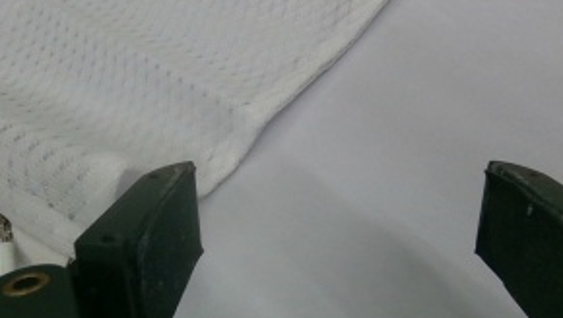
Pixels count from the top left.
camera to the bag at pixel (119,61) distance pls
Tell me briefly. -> The bag at pixel (119,61) sits 19 centimetres from the camera.
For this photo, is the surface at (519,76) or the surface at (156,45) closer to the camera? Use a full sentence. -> Between the surface at (519,76) and the surface at (156,45), the lens is nearest to the surface at (519,76).
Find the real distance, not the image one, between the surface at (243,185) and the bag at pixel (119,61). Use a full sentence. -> The surface at (243,185) and the bag at pixel (119,61) sit about 8 centimetres from each other.
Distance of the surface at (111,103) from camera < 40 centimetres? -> Yes
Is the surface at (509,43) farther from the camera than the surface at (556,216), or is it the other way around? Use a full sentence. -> Of the surface at (509,43) and the surface at (556,216), the camera is farther from the surface at (509,43).
